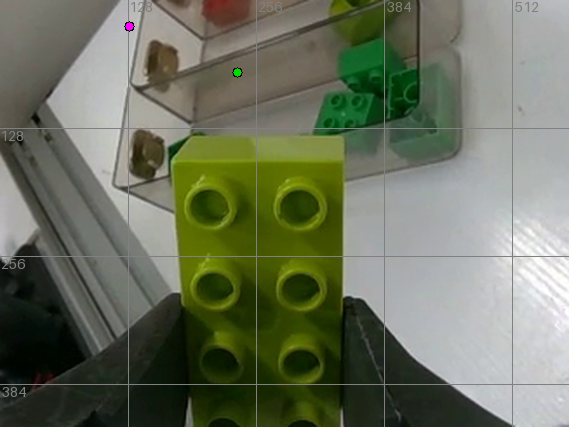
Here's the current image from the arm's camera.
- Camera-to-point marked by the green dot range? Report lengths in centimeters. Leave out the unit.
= 48.8
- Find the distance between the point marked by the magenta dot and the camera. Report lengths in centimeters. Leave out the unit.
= 65.6
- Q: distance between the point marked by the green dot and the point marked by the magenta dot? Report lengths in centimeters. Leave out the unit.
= 21.7
